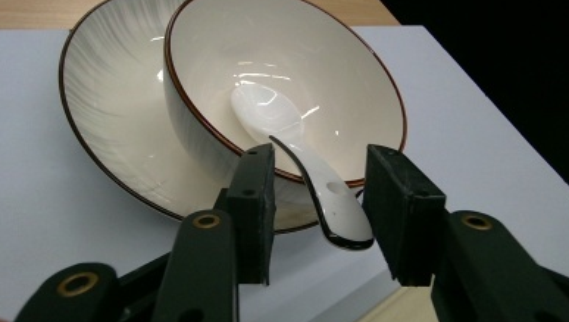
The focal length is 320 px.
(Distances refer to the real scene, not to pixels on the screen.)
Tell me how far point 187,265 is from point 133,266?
0.10m

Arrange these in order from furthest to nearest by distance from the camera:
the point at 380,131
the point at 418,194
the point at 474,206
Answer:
the point at 474,206 → the point at 380,131 → the point at 418,194

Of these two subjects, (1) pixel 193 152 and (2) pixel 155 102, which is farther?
(2) pixel 155 102

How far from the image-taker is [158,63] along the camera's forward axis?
0.20 meters

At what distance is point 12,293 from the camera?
4.84 inches

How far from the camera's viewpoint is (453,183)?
0.872 feet

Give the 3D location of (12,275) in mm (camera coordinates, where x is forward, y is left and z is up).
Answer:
(126, 107, -45)

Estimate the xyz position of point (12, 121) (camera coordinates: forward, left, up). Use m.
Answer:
(0.157, 0.133, 0.019)

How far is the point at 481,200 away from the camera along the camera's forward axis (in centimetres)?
26.7

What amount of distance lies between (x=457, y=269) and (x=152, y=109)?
17.4cm

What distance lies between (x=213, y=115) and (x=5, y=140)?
98 mm

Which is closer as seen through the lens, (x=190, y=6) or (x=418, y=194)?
(x=418, y=194)

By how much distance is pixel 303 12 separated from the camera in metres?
0.17

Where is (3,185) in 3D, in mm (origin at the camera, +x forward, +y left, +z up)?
(141, 124, -11)

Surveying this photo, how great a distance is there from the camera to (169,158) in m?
0.17

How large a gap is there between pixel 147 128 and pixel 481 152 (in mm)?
297

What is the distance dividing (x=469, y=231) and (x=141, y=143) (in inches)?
6.18

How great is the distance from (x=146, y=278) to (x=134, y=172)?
0.322 ft

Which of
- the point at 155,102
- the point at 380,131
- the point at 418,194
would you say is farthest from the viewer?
the point at 155,102

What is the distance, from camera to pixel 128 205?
15.7 centimetres

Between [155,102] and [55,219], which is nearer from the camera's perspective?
[55,219]

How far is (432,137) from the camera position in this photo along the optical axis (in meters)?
0.29

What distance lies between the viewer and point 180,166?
0.17 metres
